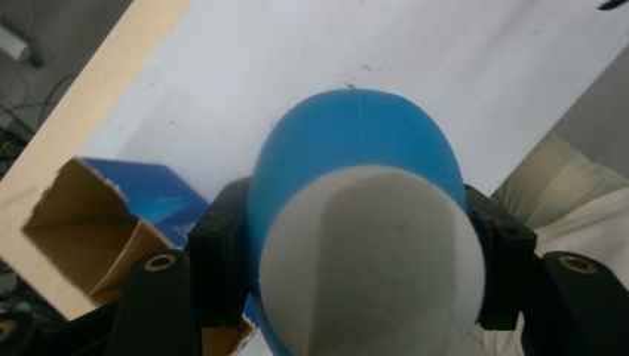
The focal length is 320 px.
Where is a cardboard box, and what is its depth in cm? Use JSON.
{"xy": [101, 196], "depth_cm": 38.8}
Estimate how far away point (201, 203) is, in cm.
44.3
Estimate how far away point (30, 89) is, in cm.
137.5
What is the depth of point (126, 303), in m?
0.057
